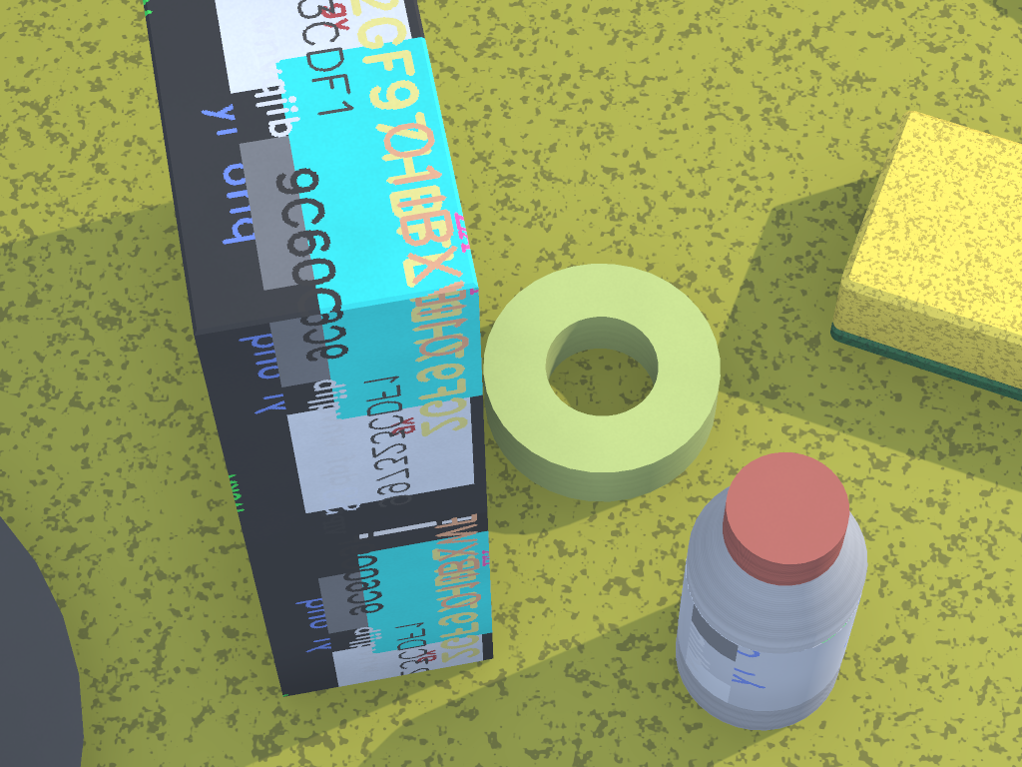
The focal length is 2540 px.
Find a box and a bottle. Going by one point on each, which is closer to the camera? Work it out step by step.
Box: pixel (333, 326), depth ≈ 52.1 cm
Bottle: pixel (769, 593), depth ≈ 62.4 cm
Compare the depths: 52.1 < 62.4
Closer: box
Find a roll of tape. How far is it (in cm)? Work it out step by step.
Pixel: (621, 325)
Edge pixels: (601, 264), (601, 500)
Span in pixels = 500 − 264 = 236 px
Actual span ≈ 7.0 cm
Depth = focal length × actual span ÷ span in pixels = 2540 × 7.0 ÷ 236 = 75.3 cm
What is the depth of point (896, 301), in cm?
71.4
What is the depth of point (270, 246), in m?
0.522
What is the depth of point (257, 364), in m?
0.528
